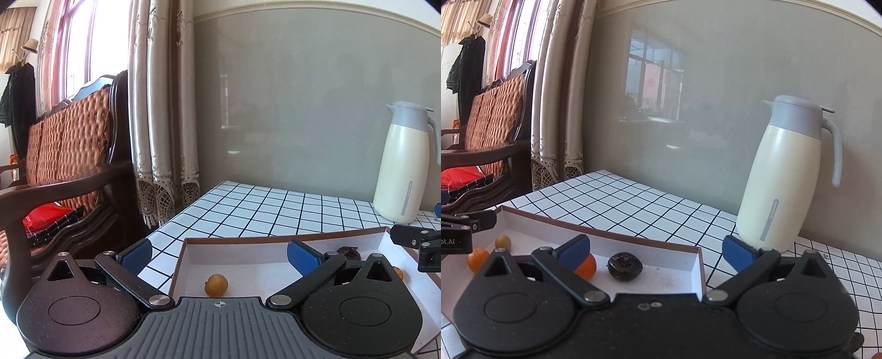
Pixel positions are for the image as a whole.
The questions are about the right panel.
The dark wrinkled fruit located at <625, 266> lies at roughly 9.5 inches from the camera.
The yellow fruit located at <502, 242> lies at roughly 9.0 inches from the camera.
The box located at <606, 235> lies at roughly 10.7 inches from the camera.
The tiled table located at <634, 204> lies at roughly 17.9 inches from the camera.
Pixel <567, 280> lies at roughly 2.4 inches from the camera.
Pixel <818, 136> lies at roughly 10.6 inches from the camera.
